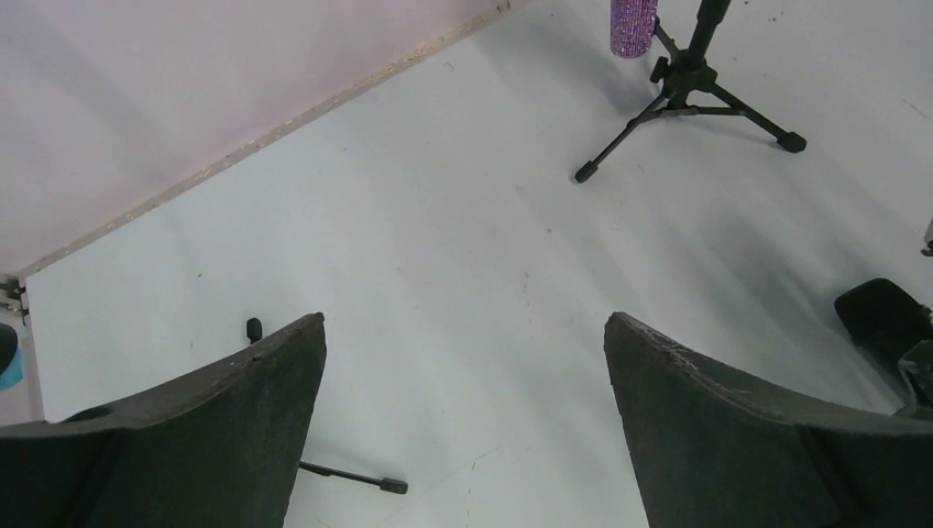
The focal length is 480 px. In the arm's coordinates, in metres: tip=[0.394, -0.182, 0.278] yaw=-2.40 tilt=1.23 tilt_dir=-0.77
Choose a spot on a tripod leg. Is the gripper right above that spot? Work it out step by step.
Tripod leg: at (791, 142)
Spot straight below the gripper: (526, 395)
Offset right in the picture: about 0.245 m
Offset up in the picture: about 0.208 m
Picture right, in the arm's axes = (cos(yaw), sin(yaw)) = (cos(-2.40), sin(-2.40)) = (-0.737, -0.675)
Picture up, in the arm's axes = (-sin(yaw), cos(yaw)) = (0.675, -0.737)
Move = offset right * picture right + offset up * picture up = 0.245 * (-0.737, -0.675) + 0.208 * (0.675, -0.737) = (-0.040, -0.319) m
New position = tip + move = (0.394, -0.182) + (-0.040, -0.319) = (0.354, -0.501) m
Distance to move = sqrt((-0.040)^2 + (-0.319)^2) = 0.321 m
Lined up (within 0.02 m)? 0.321 >= 0.02, so no
